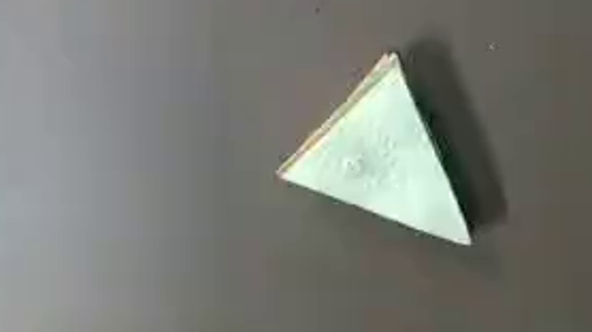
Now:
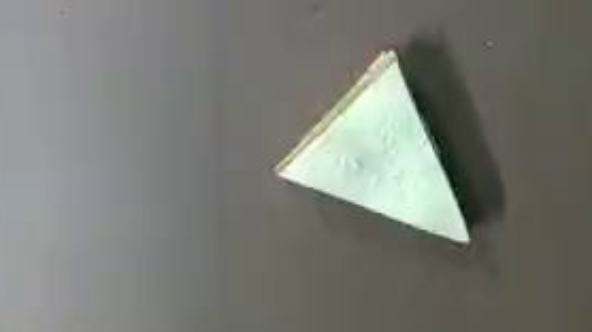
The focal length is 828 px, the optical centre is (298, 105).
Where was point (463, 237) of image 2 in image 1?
[464, 239]
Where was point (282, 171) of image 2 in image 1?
[283, 173]
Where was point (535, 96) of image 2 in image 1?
[536, 99]
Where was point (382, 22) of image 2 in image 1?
[383, 25]
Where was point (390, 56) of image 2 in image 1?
[392, 59]
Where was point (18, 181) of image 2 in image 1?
[21, 183]
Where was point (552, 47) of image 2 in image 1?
[553, 51]
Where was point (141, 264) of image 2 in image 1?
[143, 266]
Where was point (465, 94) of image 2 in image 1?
[466, 97]
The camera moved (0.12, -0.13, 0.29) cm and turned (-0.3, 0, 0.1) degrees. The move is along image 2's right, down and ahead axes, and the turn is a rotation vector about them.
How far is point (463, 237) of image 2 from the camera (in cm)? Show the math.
Match in image 1: (464, 239)
Lens distortion: small
With the camera's turn undone = (464, 239) rotated by (0.3, 0, -0.1) degrees = (464, 234)
Parallax in y = 234 − 237 = -3 px, too small to triangulate
Depth ≈ 58.4 cm
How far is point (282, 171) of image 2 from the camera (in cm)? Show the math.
Match in image 1: (283, 173)
Lens distortion: small
With the camera's turn undone = (283, 173) rotated by (0.3, 0, -0.1) degrees = (283, 169)
Parallax in y = 169 − 171 = -2 px, too small to triangulate
Depth ≈ 57.8 cm
